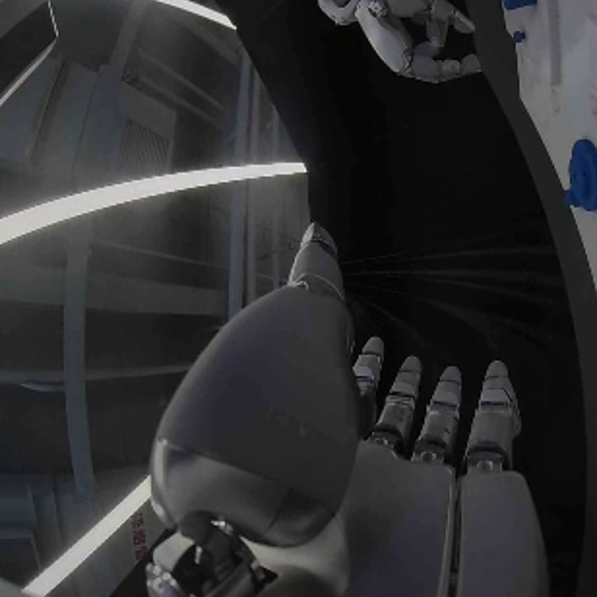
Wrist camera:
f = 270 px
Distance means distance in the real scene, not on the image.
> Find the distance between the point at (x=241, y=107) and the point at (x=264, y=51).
1.93m
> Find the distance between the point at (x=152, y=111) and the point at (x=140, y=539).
3.00m
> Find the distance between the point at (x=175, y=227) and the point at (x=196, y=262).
0.31m
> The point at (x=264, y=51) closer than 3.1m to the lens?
yes
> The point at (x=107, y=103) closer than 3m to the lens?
yes
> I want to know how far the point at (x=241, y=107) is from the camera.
2.95m
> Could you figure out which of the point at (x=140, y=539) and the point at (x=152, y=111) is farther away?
the point at (x=152, y=111)
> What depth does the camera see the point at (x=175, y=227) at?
2.15m
